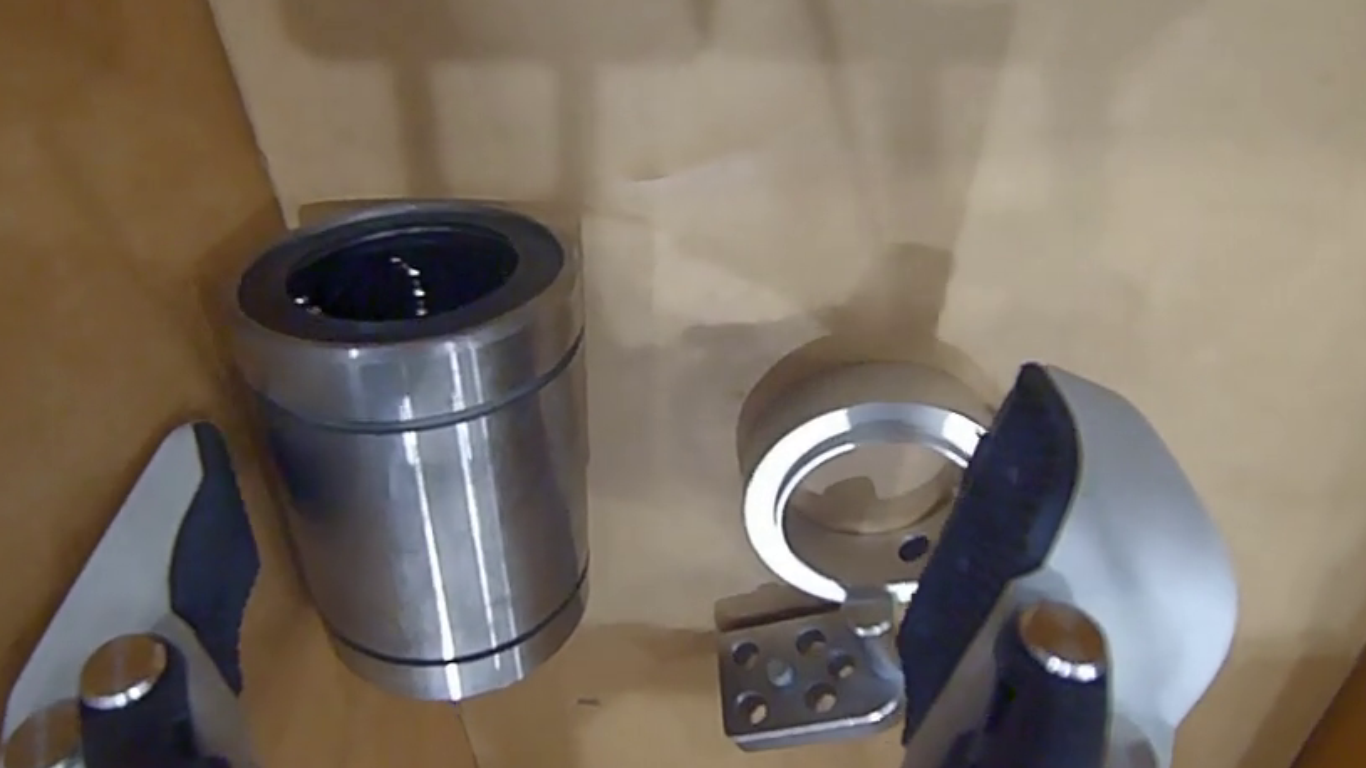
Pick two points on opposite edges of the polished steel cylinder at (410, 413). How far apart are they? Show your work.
True size ≈ 8.0 cm
Endpoints: (405, 204), (417, 697)
Size in the image = √((417 − 405)² + (697 − 204)²) = 493 px
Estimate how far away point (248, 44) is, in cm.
12.8
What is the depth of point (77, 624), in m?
0.089
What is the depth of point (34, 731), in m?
0.080
